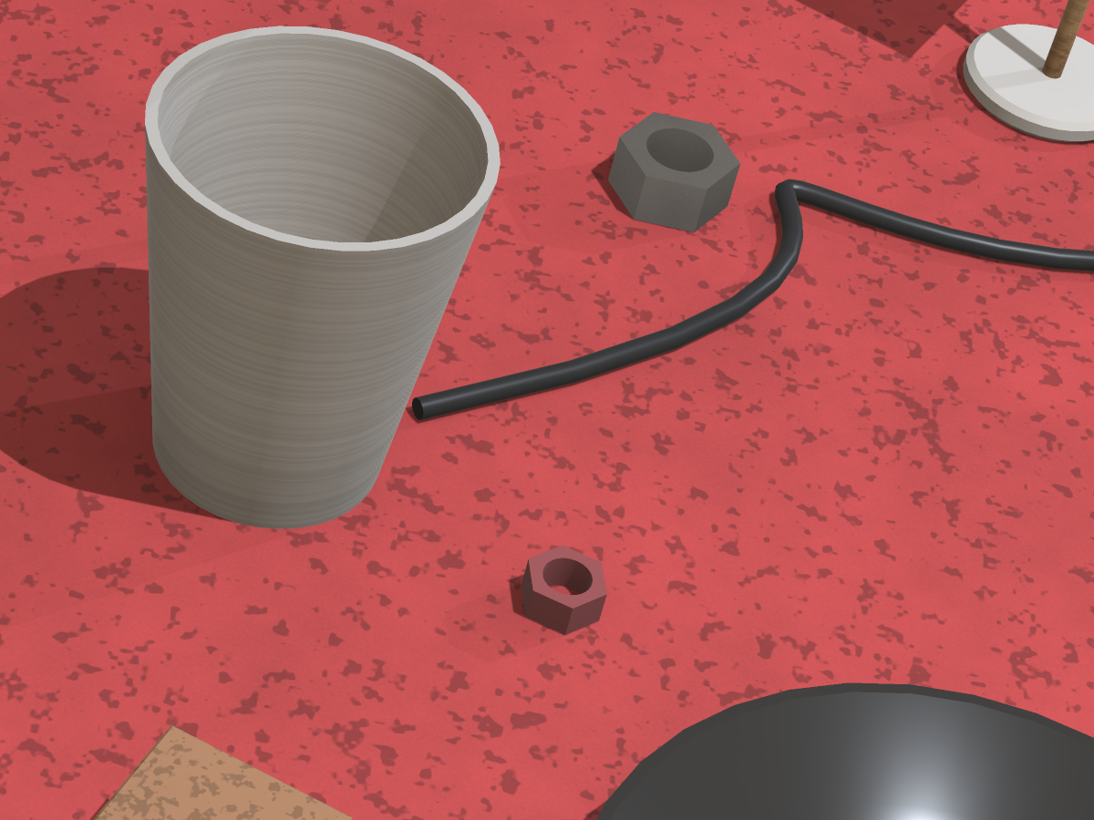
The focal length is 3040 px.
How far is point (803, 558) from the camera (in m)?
0.811
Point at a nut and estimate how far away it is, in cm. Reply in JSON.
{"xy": [569, 576], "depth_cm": 78.3}
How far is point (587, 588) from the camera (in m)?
0.780
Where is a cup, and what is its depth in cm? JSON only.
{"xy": [288, 315], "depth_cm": 71.9}
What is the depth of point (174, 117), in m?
0.746
